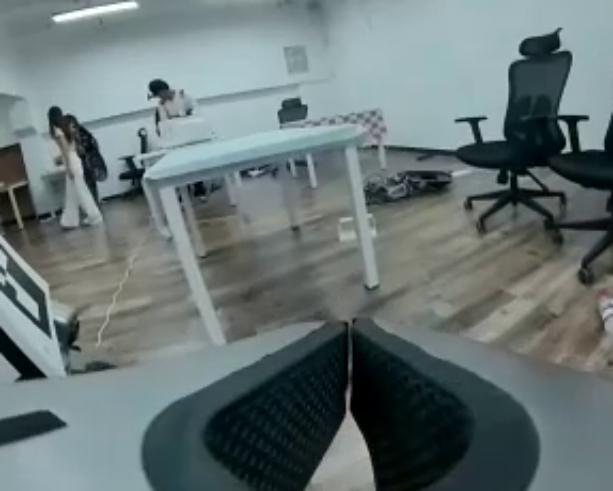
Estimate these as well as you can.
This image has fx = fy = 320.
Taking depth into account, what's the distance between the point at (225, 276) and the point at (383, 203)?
4.4 ft

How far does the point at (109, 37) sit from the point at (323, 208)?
15.6 ft

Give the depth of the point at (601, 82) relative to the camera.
5.4 ft

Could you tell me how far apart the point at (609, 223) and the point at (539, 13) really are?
6.9 ft

